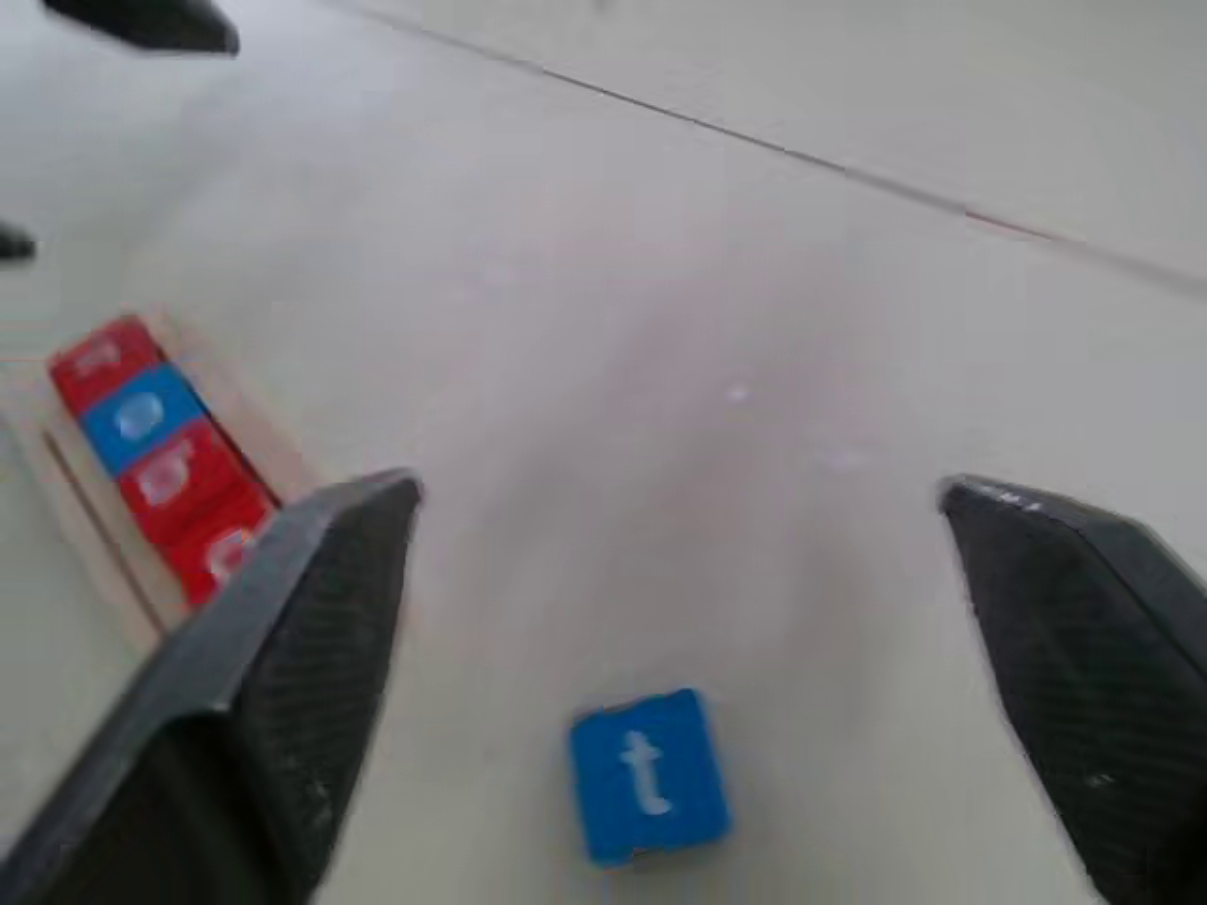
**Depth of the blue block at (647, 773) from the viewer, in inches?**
Roughly 6 in.

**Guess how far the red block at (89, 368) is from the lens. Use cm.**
Roughly 25 cm.

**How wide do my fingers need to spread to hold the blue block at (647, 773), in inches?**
Roughly 1 in.

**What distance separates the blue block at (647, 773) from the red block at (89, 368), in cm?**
Roughly 23 cm.

